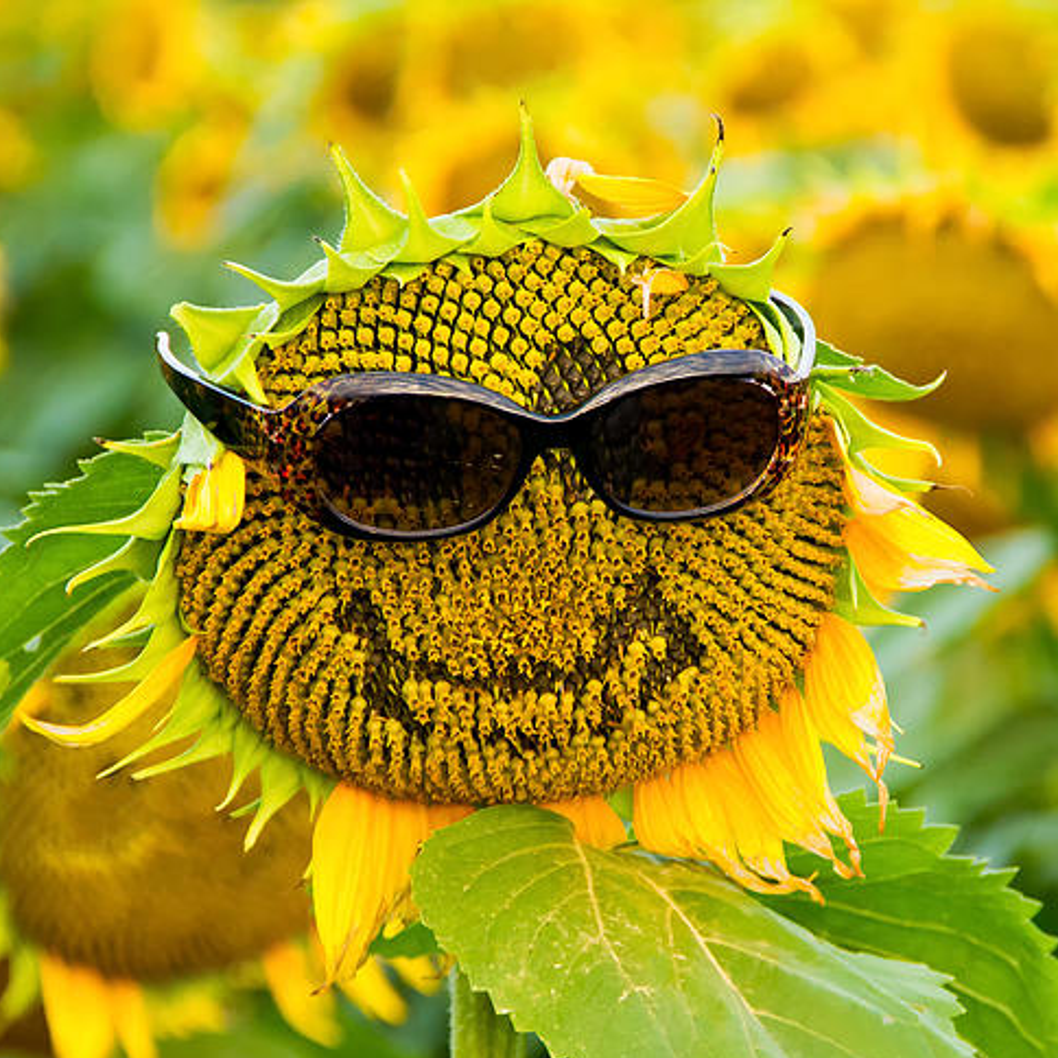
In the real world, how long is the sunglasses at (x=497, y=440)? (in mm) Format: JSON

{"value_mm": 132}

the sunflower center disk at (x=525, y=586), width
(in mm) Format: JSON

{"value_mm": 156}

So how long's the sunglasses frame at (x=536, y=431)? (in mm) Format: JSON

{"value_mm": 139}

